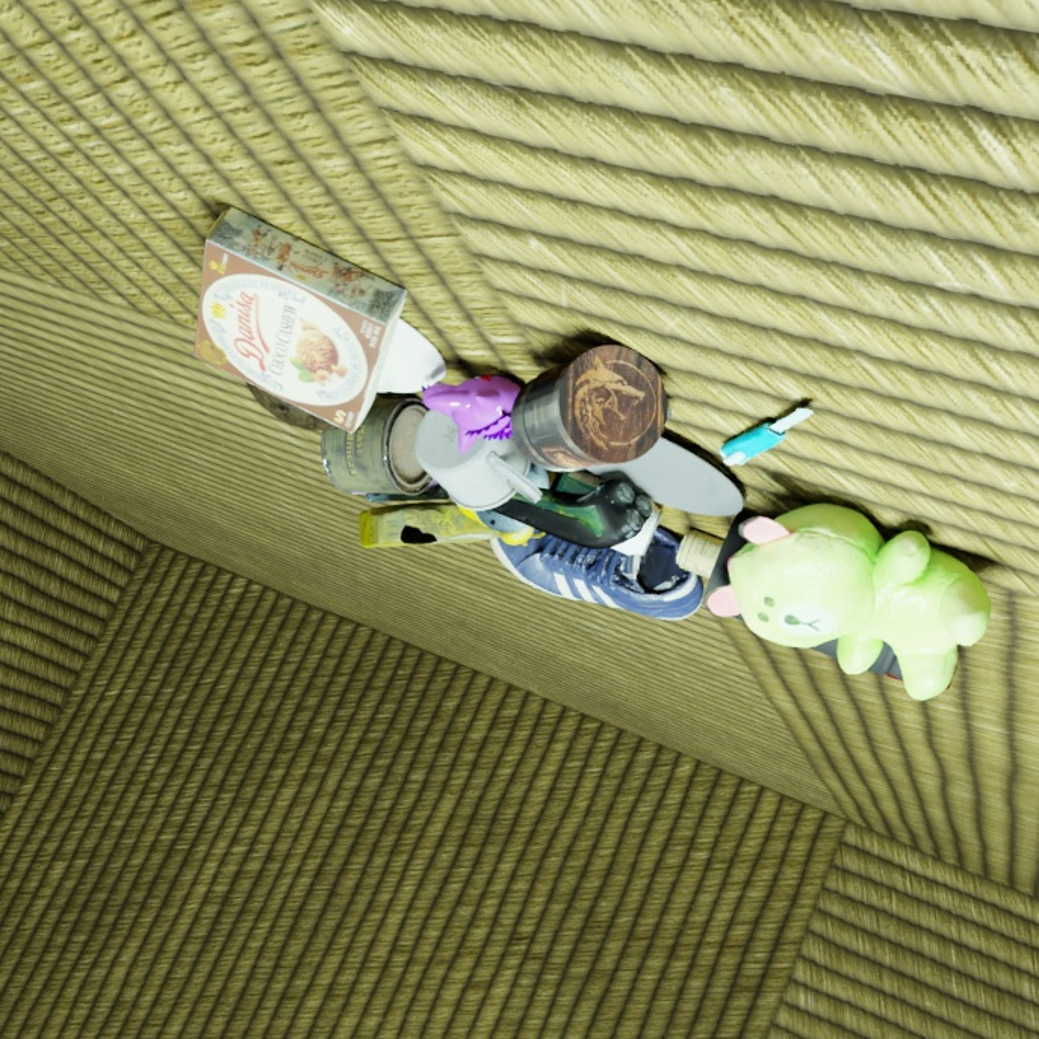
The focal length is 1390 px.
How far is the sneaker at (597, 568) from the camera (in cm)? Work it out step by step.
Edge pixels: (512, 573), (696, 575)
Physical span parallel to the image plane: about 18.2 cm
Span in pixels = sqrt((696 - 512)^2 + (575 - 573)^2) = 184 px
Distance = focal length * physical span / span in pixels = 1390 * 18.2 / 184 = 137.5 cm
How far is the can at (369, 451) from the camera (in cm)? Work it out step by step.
Edge pixels: (320, 444), (415, 444)
Physical span parallel to the image plane: about 8.8 cm
Span in pixels = 415 - 320 = 95 px
Distance = focal length * physical span / span in pixels = 1390 * 8.8 / 95 = 128.8 cm
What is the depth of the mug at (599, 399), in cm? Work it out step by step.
Edge pixels: (513, 407), (666, 407)
Physical span parallel to the image plane: about 10.8 cm
Span in pixels = 666 - 513 = 153 px
Distance = focal length * physical span / span in pixels = 1390 * 10.8 / 153 = 98.1 cm
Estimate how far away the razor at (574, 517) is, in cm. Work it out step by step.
Edge pixels: (496, 514), (635, 487)
Physical span parallel to the image plane: about 12.4 cm
Span in pixels = sqrt((635 - 496)^2 + (514 - 487)^2) = 142 px
Distance = focal length * physical span / span in pixels = 1390 * 12.4 / 142 = 121.4 cm
